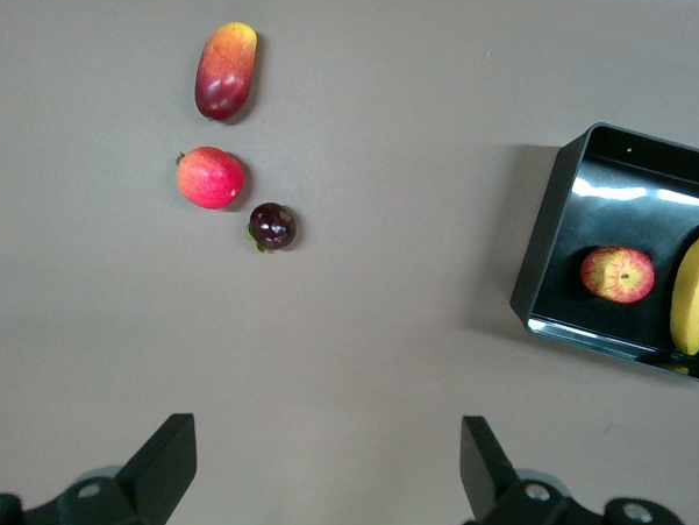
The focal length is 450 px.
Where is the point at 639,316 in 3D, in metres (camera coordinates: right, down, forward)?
(0.388, 0.072, 0.593)

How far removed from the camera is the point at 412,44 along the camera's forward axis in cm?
57.5

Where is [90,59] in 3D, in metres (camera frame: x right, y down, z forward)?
(-0.349, -0.272, 0.609)

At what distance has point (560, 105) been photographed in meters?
0.570

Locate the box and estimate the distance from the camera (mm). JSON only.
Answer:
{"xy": [544, 257], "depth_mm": 510}

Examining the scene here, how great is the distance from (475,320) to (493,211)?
0.489 ft

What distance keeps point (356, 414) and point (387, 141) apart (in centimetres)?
38.0

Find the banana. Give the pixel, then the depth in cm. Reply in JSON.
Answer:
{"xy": [698, 289], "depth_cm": 53.9}

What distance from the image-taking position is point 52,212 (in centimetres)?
63.7

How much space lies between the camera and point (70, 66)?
0.612 metres

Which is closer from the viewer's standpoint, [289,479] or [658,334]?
[658,334]

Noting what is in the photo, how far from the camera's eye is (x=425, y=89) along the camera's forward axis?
0.580m

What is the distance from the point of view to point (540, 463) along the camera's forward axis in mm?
626

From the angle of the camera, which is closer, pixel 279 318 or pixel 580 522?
pixel 580 522

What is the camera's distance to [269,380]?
64.2 centimetres

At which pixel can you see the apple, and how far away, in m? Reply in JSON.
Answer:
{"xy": [618, 272], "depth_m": 0.519}

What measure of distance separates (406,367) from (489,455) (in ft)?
1.683

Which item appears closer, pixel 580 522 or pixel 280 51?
pixel 580 522

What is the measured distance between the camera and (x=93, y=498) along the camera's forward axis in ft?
0.330

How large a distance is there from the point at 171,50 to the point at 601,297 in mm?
633
